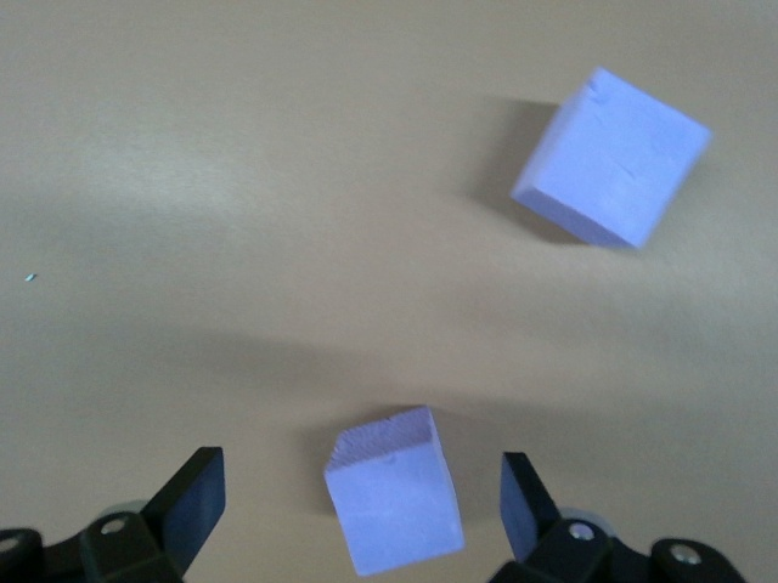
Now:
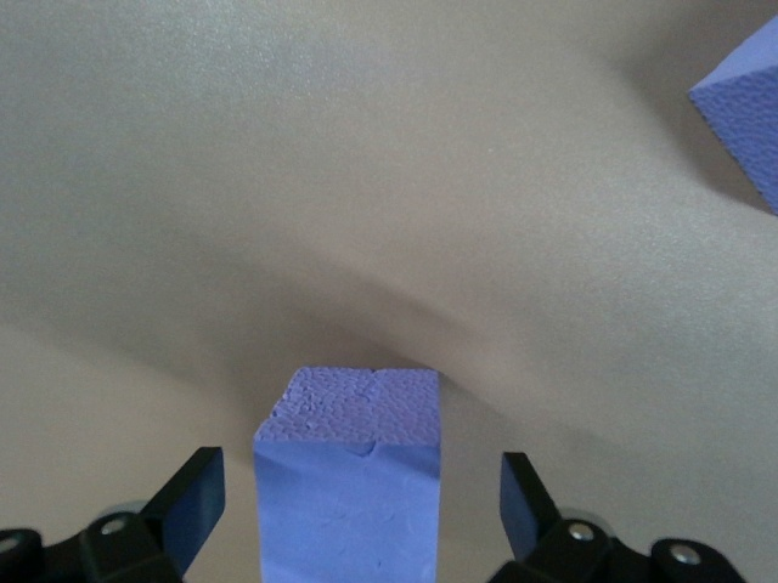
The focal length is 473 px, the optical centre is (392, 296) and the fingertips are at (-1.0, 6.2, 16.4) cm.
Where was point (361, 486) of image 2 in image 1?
[395, 484]
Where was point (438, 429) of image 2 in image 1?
[431, 435]
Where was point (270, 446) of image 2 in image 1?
[335, 474]
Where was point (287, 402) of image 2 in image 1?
[338, 451]
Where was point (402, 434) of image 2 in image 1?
[411, 444]
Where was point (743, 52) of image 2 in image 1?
[533, 169]
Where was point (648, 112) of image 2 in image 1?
[493, 213]
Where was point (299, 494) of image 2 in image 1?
[360, 501]
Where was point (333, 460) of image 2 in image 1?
[374, 472]
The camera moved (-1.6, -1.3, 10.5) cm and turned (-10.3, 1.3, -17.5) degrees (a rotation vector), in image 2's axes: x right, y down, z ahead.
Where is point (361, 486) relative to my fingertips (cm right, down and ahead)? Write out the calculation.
Match in image 1: (395, 484)
Lens distortion: small
With the camera's turn undone = (395, 484) rotated by (10.3, -1.3, 17.5) degrees = (343, 384)
Disparity in y = 384 − 486 = -102 px
Pixels from centre = 384 − 296 = 88 px
Depth = (focal length × move down − pixels from centre × move ahead) ÷ disparity = (473 × (-1.3) − 88 × 10.5) ÷ (-102) = (-614.9 − 924) ÷ (-102) = -1538.9 ÷ (-102) = 15.1 cm
Right of the camera = (x − centre x) × depth ÷ focal length = (361 − 392) × 15.1 ÷ 473 = -1.0 cm
Down from the camera = (y − centre y) × depth ÷ focal length = (486 − 296) × 15.1 ÷ 473 = 6.1 cm
From the fingertips = (right, down, depth) − fingertips = (-1.0, 6.1, 15.1) − (-1.0, 6.2, 16.4) = (0.0, -0.1, -1.3) cm
Between the fingers? yes
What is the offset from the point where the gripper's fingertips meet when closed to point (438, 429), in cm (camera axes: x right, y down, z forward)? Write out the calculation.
Match in image 1: (431, 435)
Lens distortion: small
With the camera's turn undone = (431, 435) rotated by (10.3, -1.3, 17.5) degrees = (390, 351)
Disparity in y = 351 − 429 = -78 px
Pixels from centre = 351 − 296 = 55 px
Depth = (focal length × move down − pixels from centre × move ahead) ÷ disparity = (473 × (-1.3) − 55 × 10.5) ÷ (-78) = (-614.9 − 577.5) ÷ (-78) = -1192.4 ÷ (-78) = 15.3 cm
Right of the camera = (x − centre x) × depth ÷ focal length = (438 − 392) × 15.3 ÷ 473 = 1.5 cm
Down from the camera = (y − centre y) × depth ÷ focal length = (429 − 296) × 15.3 ÷ 473 = 4.3 cm
From the fingertips = (right, down, depth) − fingertips = (1.5, 4.3, 15.3) − (-1.0, 6.2, 16.4) = (2.5, -1.9, -1.1) cm
Between the fingers? no
